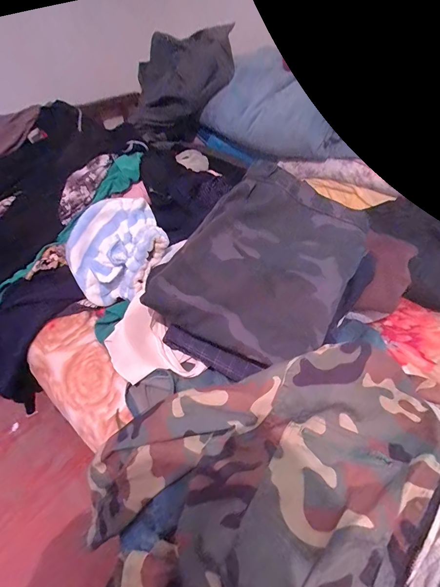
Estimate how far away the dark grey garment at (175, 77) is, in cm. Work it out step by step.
Edge pixels: (164, 33), (164, 147)
Real size ≈ 36.9 cm
Apparent size = 147 − 33 = 114 px
Focal length ≈ 330 px
Distance = focal length × real size ÷ apparent size = 330 × 36.9 ÷ 114 = 106.8 cm
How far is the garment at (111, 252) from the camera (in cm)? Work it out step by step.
Edge pixels: (109, 198), (108, 306)
Real size ≈ 22.5 cm
Apparent size = √((109 − 108)² + (306 − 198)²) = 108 px
Distance = focal length × real size ÷ apparent size = 330 × 22.5 ÷ 108 = 68.8 cm
